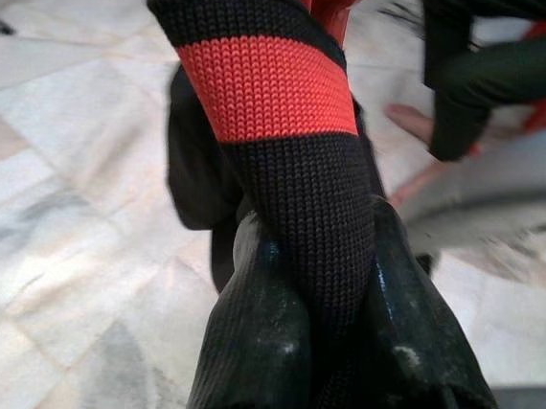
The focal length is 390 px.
Point (x=41, y=307) and point (x=477, y=264): which one is nearer to the camera? Answer in a sentence. -> Between point (x=41, y=307) and point (x=477, y=264), the one closer to the camera is point (x=41, y=307).
Checking: how far is point (x=356, y=161) from my camera right now (m)? Roughly is fine. Answer in a sentence. -> From the viewpoint of this photo, point (x=356, y=161) is 0.06 metres away.
What depth does the camera see point (x=161, y=280) at (m)? Roughly is fine. Answer in a sentence. -> Point (x=161, y=280) lies at roughly 0.90 metres from the camera.
From where the camera sits, does point (x=37, y=392) lie nearer than point (x=487, y=182)? True or false? -> False.
Find the depth of point (x=143, y=383). Measure in m. Roughly is fine. Answer in a sentence. -> The z-distance from the camera to point (x=143, y=383) is 0.80 metres.
I'd like to know the distance between point (x=356, y=161) and point (x=41, y=307). Measure in m. Roughly is fine. Answer in a sentence. -> The real-world distance between point (x=356, y=161) and point (x=41, y=307) is approximately 0.99 metres.
Measure how far point (x=37, y=392) and point (x=143, y=383) are from each other. Measure in m. Roughly is fine. Answer in a sentence. -> The actual distance between point (x=37, y=392) and point (x=143, y=383) is close to 0.21 metres.
